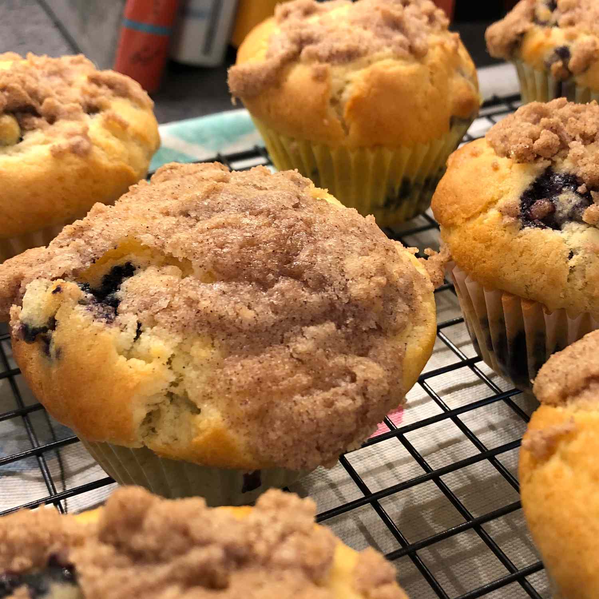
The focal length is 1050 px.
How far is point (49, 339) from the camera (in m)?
0.215
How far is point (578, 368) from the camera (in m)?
0.206
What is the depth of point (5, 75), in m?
0.278
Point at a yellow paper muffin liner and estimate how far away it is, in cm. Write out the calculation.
Location: (187, 475)
Edges: (83, 444), (304, 475)
Size in pixels = √((304 − 83)² + (475 − 444)²) = 223 px
True size ≈ 4.8 cm
Depth = focal length × true size ÷ size in pixels = 1050 × 4.8 ÷ 223 = 22.6 cm
